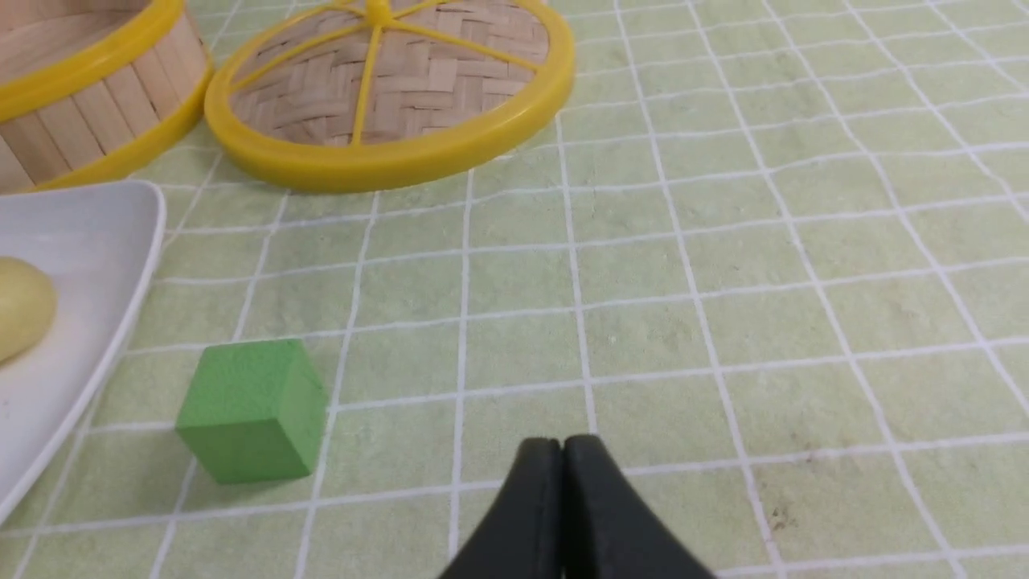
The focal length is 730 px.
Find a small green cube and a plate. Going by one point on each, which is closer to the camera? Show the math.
Small green cube: at (252, 415), depth ≈ 23.6 cm
Plate: at (84, 232), depth ≈ 36.1 cm
Comparison: 23.6 < 36.1
Closer to the camera: small green cube
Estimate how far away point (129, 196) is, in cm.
35.4
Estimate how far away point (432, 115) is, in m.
0.39
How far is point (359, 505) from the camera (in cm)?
24.9
